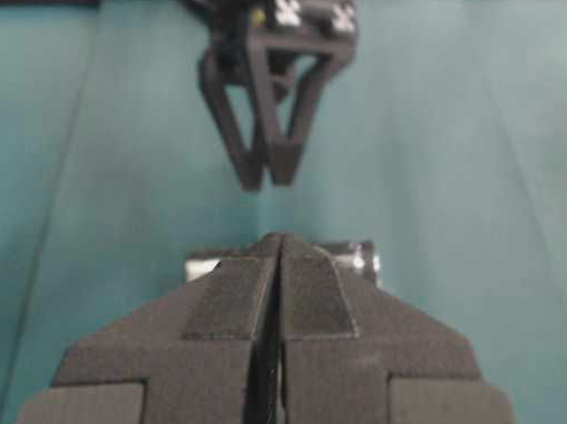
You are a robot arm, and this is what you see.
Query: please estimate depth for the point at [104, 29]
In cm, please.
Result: 62 centimetres
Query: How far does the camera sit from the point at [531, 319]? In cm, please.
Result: 40 centimetres
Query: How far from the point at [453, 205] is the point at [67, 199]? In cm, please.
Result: 25 centimetres
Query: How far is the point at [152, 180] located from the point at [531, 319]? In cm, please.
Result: 26 centimetres
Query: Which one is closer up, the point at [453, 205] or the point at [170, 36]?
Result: the point at [453, 205]
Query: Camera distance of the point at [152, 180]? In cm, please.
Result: 48 centimetres
